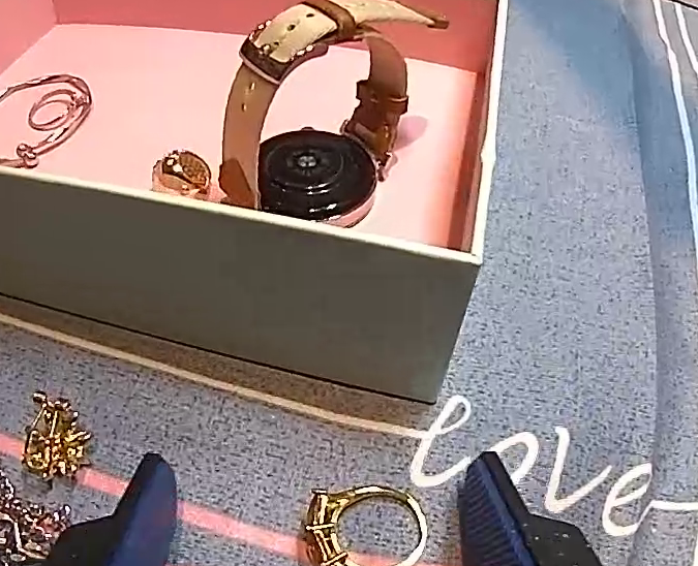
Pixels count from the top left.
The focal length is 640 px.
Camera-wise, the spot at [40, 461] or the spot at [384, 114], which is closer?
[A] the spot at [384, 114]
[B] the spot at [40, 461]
B
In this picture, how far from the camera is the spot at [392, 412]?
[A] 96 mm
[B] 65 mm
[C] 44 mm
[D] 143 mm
D
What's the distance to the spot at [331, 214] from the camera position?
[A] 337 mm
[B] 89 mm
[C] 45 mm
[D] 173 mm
D
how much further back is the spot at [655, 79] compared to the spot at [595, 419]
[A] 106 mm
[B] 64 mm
A
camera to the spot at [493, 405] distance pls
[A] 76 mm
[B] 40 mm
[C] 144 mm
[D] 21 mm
C
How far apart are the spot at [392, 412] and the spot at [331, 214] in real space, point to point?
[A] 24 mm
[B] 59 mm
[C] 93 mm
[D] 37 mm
B
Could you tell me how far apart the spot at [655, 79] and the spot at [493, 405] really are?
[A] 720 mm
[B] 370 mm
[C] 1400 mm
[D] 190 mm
D
